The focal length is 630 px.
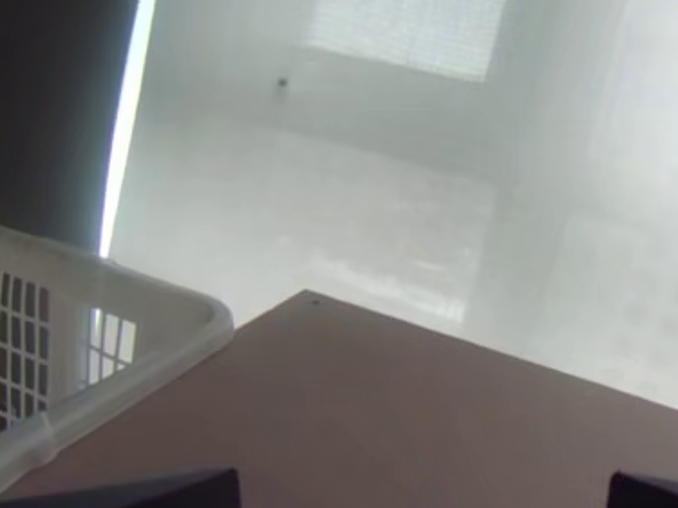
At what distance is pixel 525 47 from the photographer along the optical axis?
61.8cm

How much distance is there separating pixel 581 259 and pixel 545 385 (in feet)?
0.72

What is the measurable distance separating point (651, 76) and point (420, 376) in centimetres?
40.5

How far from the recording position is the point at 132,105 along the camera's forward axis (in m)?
0.81

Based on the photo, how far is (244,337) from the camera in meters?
0.45

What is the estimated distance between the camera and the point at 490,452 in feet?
1.16

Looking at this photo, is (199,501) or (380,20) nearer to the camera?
(199,501)

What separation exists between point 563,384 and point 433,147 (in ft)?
1.01

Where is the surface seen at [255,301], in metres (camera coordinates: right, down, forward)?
(-0.106, 0.058, 0.785)

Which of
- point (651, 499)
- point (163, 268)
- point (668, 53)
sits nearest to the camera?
point (651, 499)

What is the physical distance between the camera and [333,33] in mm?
693

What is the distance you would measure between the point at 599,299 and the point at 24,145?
2.732 ft

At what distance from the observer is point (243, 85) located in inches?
29.34

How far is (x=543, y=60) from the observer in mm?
613

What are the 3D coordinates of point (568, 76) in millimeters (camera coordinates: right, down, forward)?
(234, -191, 605)

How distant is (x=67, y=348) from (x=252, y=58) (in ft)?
1.31

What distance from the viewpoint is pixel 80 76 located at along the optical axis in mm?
810

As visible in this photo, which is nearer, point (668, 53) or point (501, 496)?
point (501, 496)

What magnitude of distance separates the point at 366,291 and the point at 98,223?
15.93 inches

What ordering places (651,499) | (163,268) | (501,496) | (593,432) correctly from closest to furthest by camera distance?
(651,499) < (501,496) < (593,432) < (163,268)

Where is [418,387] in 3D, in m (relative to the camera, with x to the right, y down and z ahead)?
(0.054, 0.092, 0.420)

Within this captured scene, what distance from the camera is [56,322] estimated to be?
0.56 metres

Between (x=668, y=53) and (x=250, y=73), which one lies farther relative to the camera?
(x=250, y=73)
